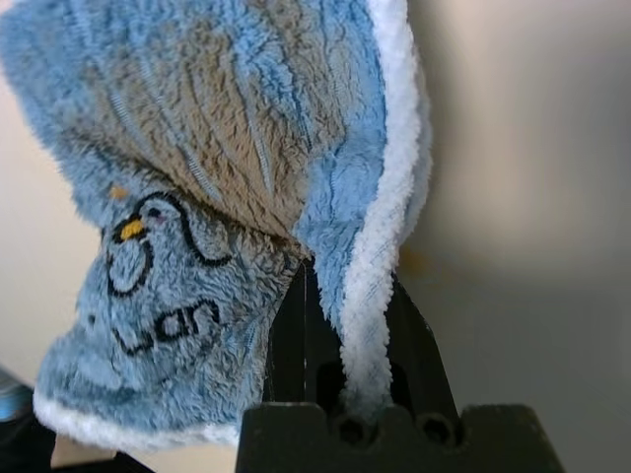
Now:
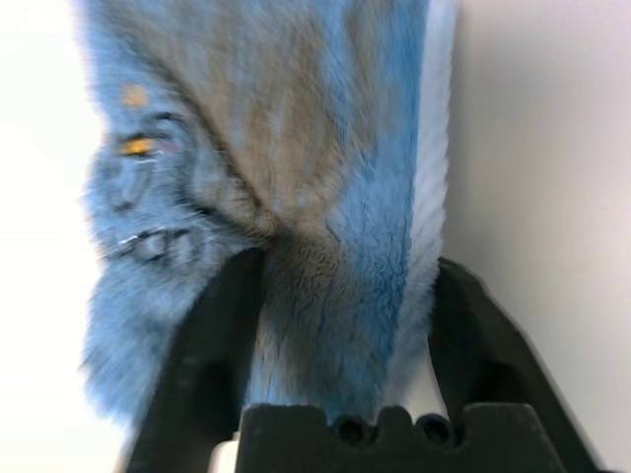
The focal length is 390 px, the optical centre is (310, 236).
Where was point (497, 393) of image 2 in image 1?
on the gripper
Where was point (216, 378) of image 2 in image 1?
on the gripper
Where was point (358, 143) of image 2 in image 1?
moved
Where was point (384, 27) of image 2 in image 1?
out of view
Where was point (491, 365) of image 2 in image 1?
on the gripper
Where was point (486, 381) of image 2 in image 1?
on the gripper
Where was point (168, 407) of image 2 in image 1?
on the gripper
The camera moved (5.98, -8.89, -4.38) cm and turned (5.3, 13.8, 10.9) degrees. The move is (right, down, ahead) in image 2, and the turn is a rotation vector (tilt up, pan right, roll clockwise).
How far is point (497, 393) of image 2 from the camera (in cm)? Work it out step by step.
Match in image 1: it moves with the camera, so can't triangulate
Depth by eye ≈ 8.5 cm
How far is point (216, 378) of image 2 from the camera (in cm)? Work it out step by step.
Match in image 1: it moves with the camera, so can't triangulate
Depth by eye ≈ 8.4 cm
